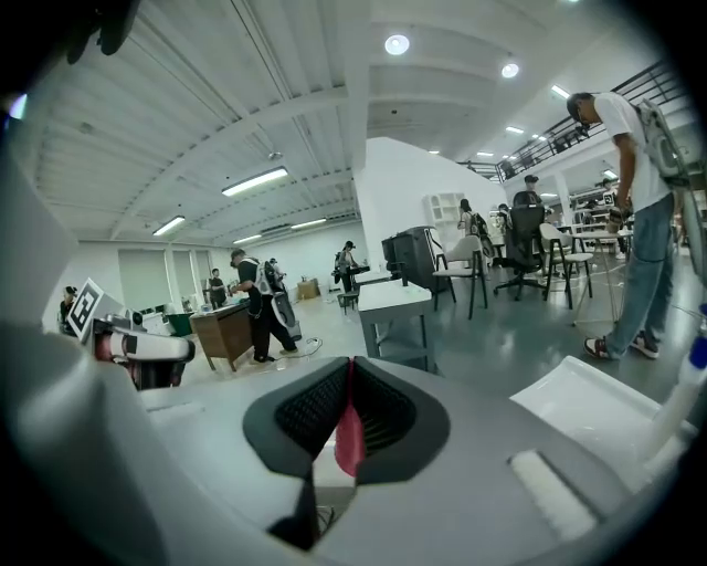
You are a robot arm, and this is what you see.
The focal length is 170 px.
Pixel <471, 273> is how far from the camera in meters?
1.33
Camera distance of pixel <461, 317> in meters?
1.42
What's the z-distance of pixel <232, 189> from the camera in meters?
2.13
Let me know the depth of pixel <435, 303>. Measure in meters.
1.77
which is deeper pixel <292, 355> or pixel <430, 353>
pixel <292, 355>
